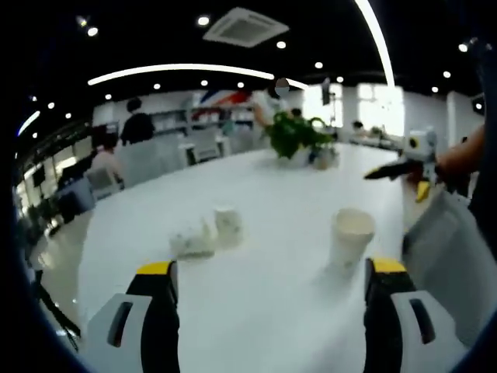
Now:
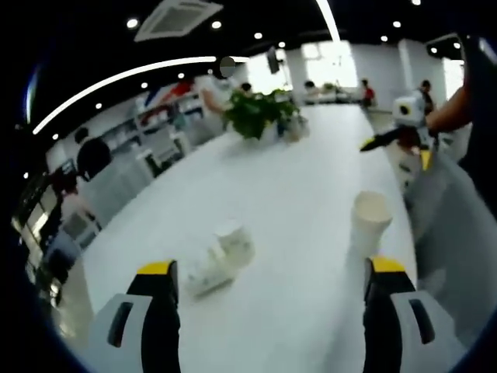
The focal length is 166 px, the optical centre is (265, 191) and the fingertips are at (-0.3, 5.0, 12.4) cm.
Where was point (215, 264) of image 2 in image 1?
[203, 233]
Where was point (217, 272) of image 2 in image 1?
[201, 240]
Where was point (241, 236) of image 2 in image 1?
[234, 219]
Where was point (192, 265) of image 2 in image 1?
[185, 227]
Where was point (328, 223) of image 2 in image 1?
[319, 238]
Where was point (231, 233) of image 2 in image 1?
[226, 211]
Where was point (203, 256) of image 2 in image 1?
[197, 224]
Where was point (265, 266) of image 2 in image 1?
[249, 255]
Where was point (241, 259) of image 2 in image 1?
[228, 240]
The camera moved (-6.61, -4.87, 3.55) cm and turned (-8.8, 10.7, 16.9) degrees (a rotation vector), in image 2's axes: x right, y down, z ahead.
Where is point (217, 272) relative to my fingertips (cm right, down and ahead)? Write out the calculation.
Same point in image 1: (201, 240)
Lens distortion: too large to triangulate
Depth by eye ~ 24.8 cm
Right of the camera ~ -8.2 cm
Down from the camera ~ 13.8 cm
From the fingertips = (right, down, depth) - fingertips = (-8.2, 13.8, 24.8) - (-0.3, 5.0, 12.4) = (-7.9, 8.8, 12.4) cm
If I closed now, would that point be between the fingertips? no
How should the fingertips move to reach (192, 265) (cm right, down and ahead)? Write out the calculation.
Same point in image 1: (185, 227)
Lens distortion: too large to triangulate
Depth by eye ~ 25.6 cm
Right of the camera ~ -13.0 cm
Down from the camera ~ 13.4 cm
From the fingertips = (right, down, depth) - fingertips = (-13.0, 13.4, 25.6) - (-0.3, 5.0, 12.4) = (-12.7, 8.4, 13.2) cm
If I closed now, would that point be between the fingertips? no
